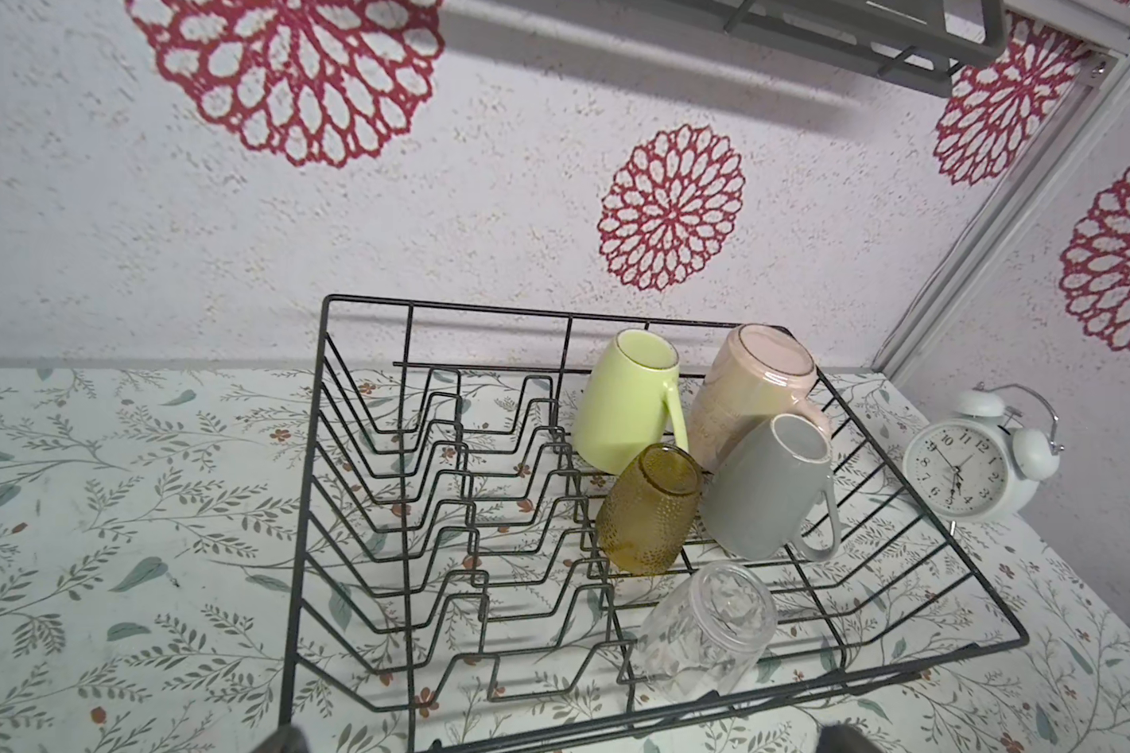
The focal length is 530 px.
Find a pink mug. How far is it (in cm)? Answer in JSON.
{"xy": [761, 374], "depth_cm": 45.2}
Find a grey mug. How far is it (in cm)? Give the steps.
Pixel: (771, 478)
Edge pixels: (769, 418), (769, 556)
Apparent size = 556 - 418 = 138 px
Actual size: about 12.0 cm
Depth = focal length * actual size / apparent size = 530 * 12.0 / 138 = 46.1 cm
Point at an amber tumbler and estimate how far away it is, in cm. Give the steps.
Pixel: (644, 521)
Edge pixels: (621, 569), (678, 448)
Apparent size = sqrt((678 - 621)^2 + (569 - 448)^2) = 134 px
Actual size: about 10.0 cm
Depth = focal length * actual size / apparent size = 530 * 10.0 / 134 = 39.6 cm
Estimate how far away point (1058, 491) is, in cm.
67.1
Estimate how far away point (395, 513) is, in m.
0.442
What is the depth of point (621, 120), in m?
0.501
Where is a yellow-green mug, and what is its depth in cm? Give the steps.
Pixel: (628, 405)
Edge pixels: (579, 406), (678, 395)
Apparent size = sqrt((678 - 579)^2 + (406 - 395)^2) = 100 px
Actual size: about 8.9 cm
Depth = focal length * actual size / apparent size = 530 * 8.9 / 100 = 47.2 cm
